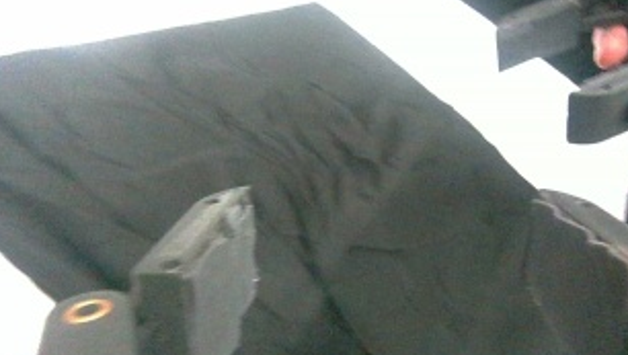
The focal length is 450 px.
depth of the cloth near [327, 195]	0.208 m
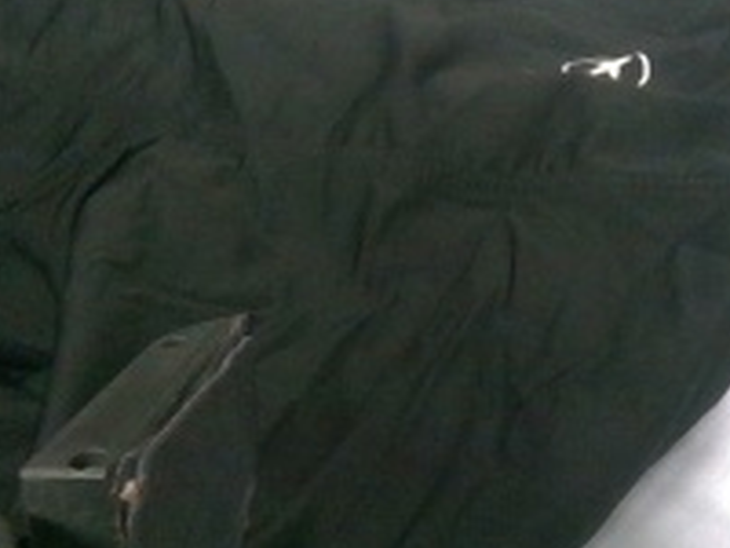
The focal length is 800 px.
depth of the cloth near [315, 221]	0.200 m
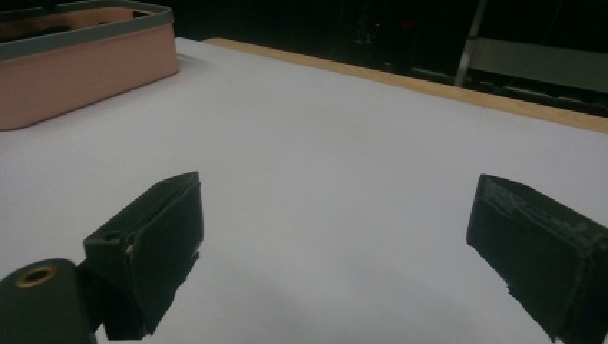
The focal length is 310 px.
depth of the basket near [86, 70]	0.376 m
